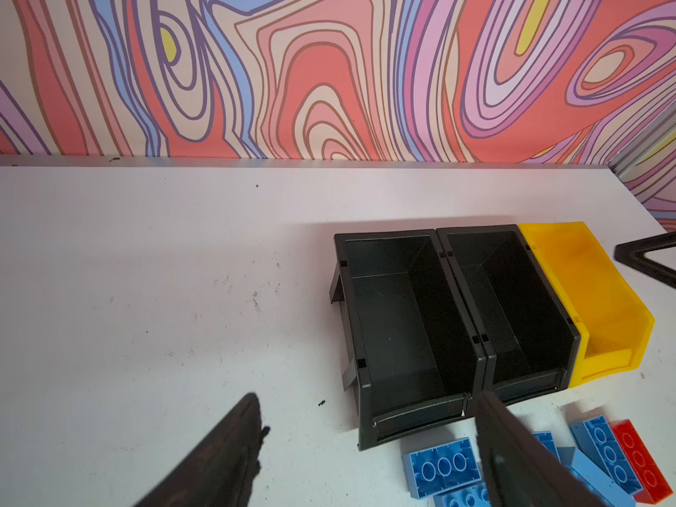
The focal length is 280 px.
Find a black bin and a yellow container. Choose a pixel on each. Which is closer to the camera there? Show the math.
Black bin: at (418, 360), depth ≈ 32.3 cm
Yellow container: at (612, 317), depth ≈ 36.8 cm
Comparison: 32.3 < 36.8
Closer to the camera: black bin
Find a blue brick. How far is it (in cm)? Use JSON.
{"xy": [443, 467], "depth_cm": 25.9}
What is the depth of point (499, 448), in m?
0.08
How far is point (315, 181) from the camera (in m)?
0.44
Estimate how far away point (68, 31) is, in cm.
29.8
